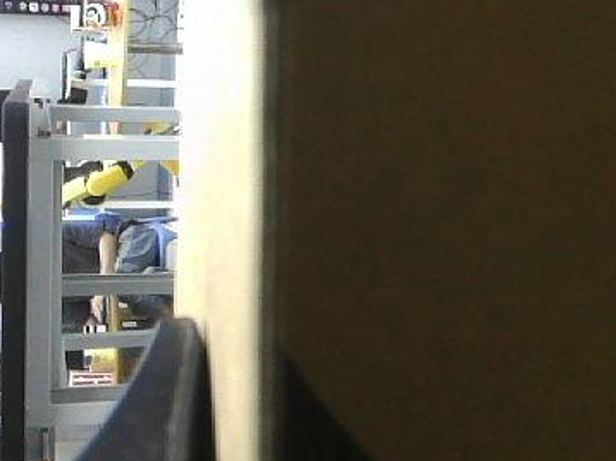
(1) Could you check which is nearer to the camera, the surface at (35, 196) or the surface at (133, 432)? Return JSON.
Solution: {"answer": "surface at (133, 432)"}
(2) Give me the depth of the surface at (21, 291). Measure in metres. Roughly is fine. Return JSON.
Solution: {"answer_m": 1.6}
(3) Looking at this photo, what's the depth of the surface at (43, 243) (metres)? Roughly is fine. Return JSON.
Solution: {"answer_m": 1.6}
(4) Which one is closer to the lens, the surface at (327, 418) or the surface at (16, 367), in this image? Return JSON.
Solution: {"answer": "surface at (327, 418)"}
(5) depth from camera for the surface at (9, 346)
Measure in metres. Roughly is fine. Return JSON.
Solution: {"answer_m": 1.6}
